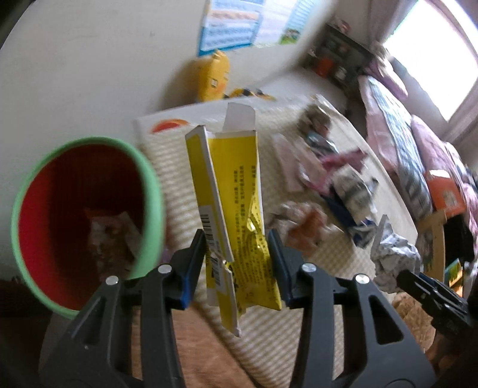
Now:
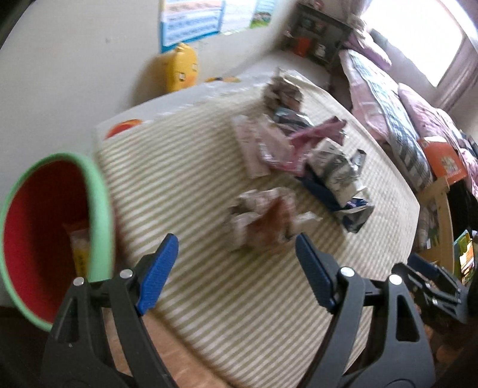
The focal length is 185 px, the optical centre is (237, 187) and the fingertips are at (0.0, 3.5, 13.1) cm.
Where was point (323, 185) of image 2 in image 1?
[342, 205]
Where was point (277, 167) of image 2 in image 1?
[308, 185]
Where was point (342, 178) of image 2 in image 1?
[360, 201]
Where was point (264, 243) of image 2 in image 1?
[297, 247]
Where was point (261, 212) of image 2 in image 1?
[298, 221]
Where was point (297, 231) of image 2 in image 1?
[325, 239]
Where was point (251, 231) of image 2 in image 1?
[289, 236]
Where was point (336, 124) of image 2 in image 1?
[358, 155]
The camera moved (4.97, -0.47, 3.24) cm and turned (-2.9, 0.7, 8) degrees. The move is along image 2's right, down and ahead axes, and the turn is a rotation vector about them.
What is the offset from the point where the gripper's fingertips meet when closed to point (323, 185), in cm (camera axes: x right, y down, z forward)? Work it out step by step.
In image 1: (342, 205)
Lens distortion: too large to triangulate
Depth by eye ≈ 22.0 cm
Right of the camera ≈ 11.1 cm
Down from the camera ≈ -0.2 cm
Offset = (right, down, depth) − fingertips = (11.1, -0.2, 22.0) − (0.0, 3.5, 13.1) = (11.1, -3.7, 8.9) cm
If I closed now, would that point be between the fingertips? no
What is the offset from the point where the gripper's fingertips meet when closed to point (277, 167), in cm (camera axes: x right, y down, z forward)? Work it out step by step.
In image 1: (308, 185)
Lens distortion: too large to triangulate
Depth by eye ≈ 22.2 cm
Right of the camera = (x − centre x) × depth ÷ focal length = (277 − 237) × 22.2 ÷ 185 = 4.8 cm
Down from the camera = (y − centre y) × depth ÷ focal length = (167 − 187) × 22.2 ÷ 185 = -2.4 cm
Offset = (right, down, depth) − fingertips = (4.8, -2.4, 22.2) − (0.0, 3.5, 13.1) = (4.8, -5.9, 9.1) cm
If I closed now, would that point be between the fingertips? no
